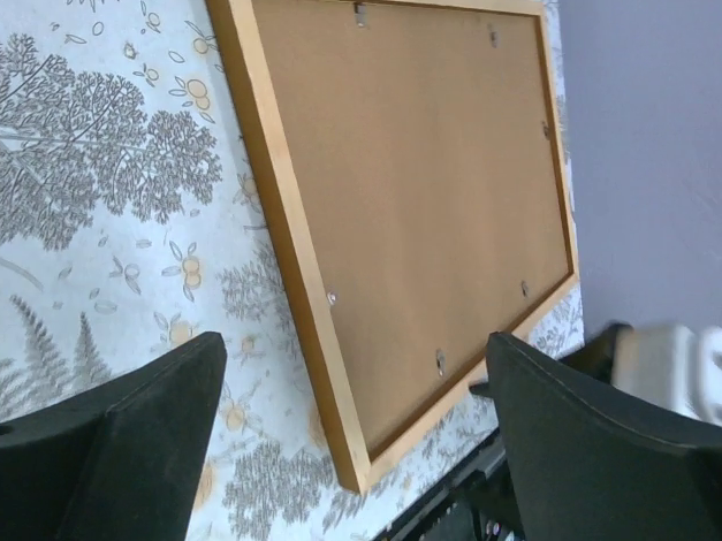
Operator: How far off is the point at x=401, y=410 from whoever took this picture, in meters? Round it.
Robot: That's 0.38 m.
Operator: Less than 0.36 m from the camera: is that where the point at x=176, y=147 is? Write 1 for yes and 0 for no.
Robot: 1
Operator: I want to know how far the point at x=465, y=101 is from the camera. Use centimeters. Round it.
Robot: 45 cm.
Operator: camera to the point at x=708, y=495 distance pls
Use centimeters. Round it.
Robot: 5 cm.
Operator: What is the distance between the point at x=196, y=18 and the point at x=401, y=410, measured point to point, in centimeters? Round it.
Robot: About 29 cm, straight-line.
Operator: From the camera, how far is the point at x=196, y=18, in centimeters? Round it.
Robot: I'd estimate 27 cm.
